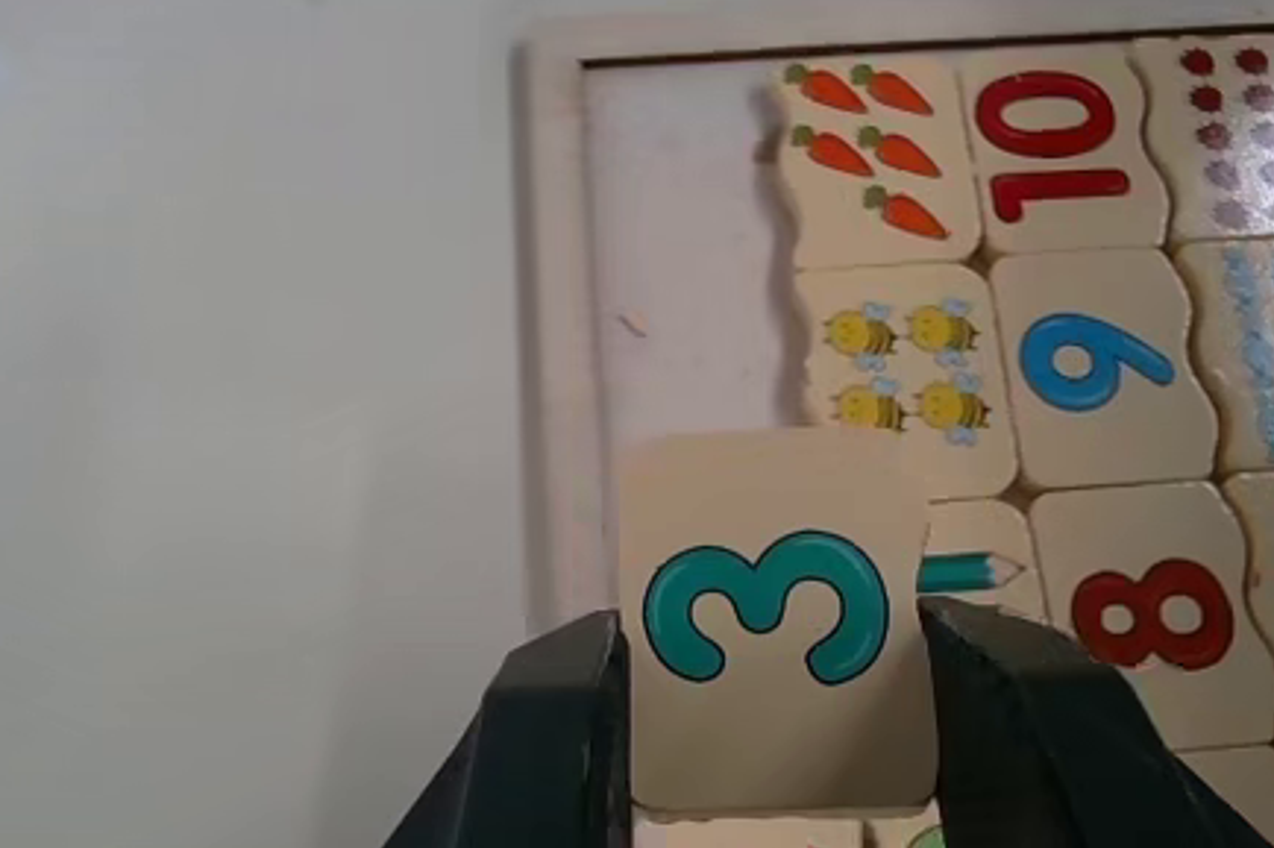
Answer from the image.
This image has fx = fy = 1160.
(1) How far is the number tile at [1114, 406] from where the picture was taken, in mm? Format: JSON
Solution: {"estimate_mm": 160}
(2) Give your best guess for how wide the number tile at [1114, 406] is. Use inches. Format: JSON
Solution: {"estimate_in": 1.0}
